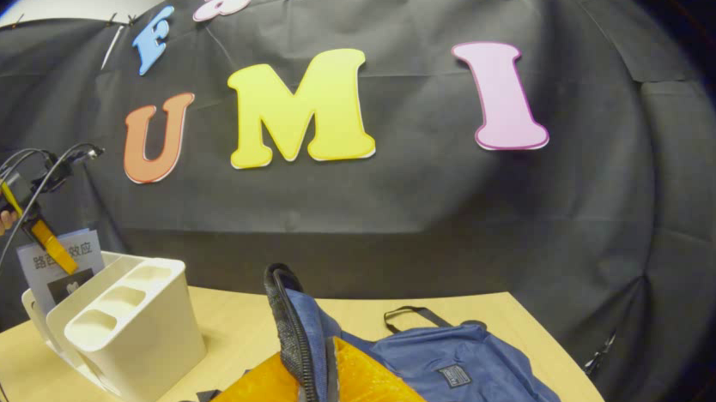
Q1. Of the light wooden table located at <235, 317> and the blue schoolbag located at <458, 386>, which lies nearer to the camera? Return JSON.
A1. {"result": "blue schoolbag"}

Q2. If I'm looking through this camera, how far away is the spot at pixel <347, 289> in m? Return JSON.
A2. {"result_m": 0.660}

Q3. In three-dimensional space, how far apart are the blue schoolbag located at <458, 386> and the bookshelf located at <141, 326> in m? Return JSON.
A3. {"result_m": 0.417}

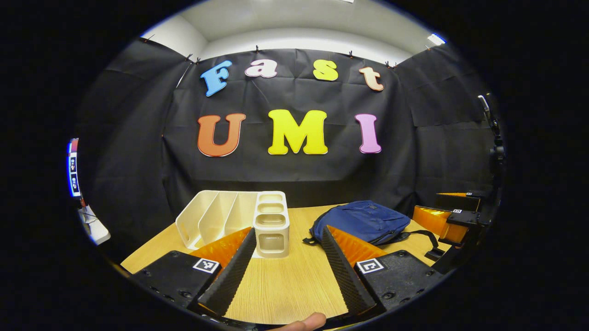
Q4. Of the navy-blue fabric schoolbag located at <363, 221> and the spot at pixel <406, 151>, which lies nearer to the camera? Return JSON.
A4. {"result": "navy-blue fabric schoolbag located at <363, 221>"}

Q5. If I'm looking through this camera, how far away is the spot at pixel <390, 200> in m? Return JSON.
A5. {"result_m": 0.739}

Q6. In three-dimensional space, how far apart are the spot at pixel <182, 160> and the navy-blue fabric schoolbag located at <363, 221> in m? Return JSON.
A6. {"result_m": 0.992}

